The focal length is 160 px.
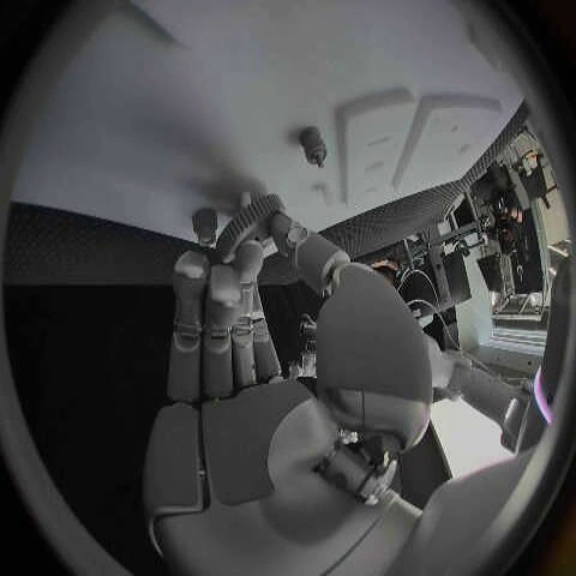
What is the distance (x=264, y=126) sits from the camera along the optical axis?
73mm

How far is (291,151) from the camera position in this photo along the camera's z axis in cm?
9.4

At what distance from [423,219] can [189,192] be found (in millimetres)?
513

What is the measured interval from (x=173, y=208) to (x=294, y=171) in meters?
0.098

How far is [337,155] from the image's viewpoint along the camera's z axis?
0.337 feet

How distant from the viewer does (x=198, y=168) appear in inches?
3.28

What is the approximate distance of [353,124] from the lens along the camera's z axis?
0.243 feet

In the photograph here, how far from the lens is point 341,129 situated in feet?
0.260

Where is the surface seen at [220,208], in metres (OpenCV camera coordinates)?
(-0.054, -0.055, 0.127)

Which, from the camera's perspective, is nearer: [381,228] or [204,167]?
[204,167]

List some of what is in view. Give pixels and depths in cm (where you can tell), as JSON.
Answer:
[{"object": "grey peg", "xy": [313, 144], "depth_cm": 7.9}, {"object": "small grey toothed gear wheel", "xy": [249, 221]}]

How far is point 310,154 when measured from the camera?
0.269ft

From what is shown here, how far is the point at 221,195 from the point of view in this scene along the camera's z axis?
0.113m

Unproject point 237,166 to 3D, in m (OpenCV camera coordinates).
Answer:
(-0.031, -0.065, 0.094)

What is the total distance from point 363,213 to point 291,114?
0.664ft

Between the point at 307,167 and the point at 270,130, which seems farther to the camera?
the point at 307,167

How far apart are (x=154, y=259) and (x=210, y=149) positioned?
15.2 centimetres
